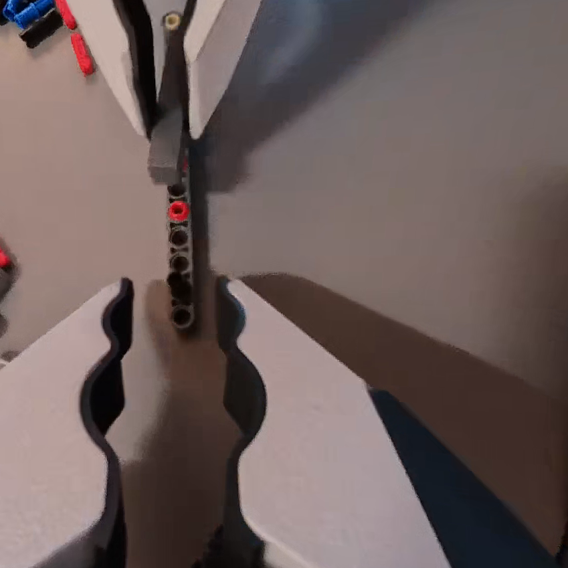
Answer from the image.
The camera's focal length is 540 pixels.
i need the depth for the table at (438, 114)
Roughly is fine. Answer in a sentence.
The table at (438, 114) lies at roughly 0.18 m from the camera.
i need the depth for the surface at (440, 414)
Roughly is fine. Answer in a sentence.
The surface at (440, 414) lies at roughly 0.15 m from the camera.
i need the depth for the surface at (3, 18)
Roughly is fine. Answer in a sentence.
The surface at (3, 18) lies at roughly 0.19 m from the camera.
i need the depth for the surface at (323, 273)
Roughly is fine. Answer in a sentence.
The surface at (323, 273) lies at roughly 0.16 m from the camera.
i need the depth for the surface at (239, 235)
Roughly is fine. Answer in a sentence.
The surface at (239, 235) lies at roughly 0.17 m from the camera.
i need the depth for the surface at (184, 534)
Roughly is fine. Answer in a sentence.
The surface at (184, 534) lies at roughly 0.14 m from the camera.
